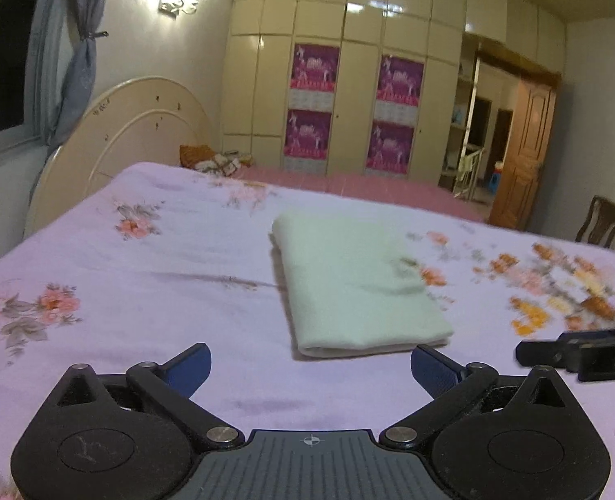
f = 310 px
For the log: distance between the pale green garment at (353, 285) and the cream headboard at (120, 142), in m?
Somewhere around 1.294 meters.
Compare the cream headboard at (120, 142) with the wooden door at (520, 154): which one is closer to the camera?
The cream headboard, by the look of it.
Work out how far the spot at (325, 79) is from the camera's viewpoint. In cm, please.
The camera is 232.0 centimeters from the spot at (325, 79).
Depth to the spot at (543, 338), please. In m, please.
The depth is 0.337 meters.
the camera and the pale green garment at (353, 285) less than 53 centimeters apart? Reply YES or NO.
YES
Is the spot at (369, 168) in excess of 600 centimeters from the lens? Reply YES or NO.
NO
